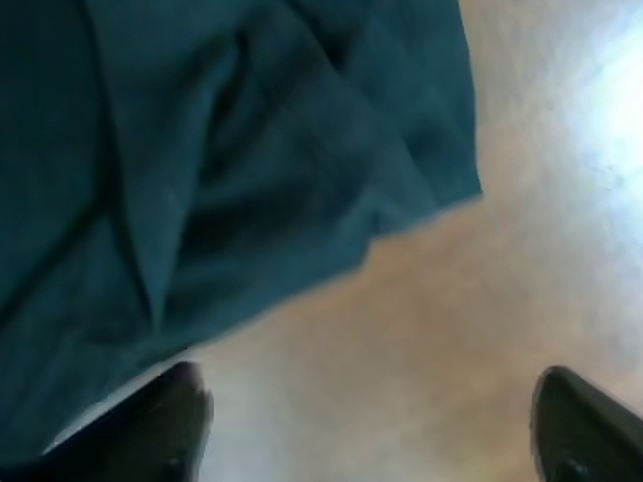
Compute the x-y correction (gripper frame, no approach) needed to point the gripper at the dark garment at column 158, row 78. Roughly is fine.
7 cm left; 3 cm up.
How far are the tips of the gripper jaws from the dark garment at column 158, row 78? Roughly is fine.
Approximately 13 cm.
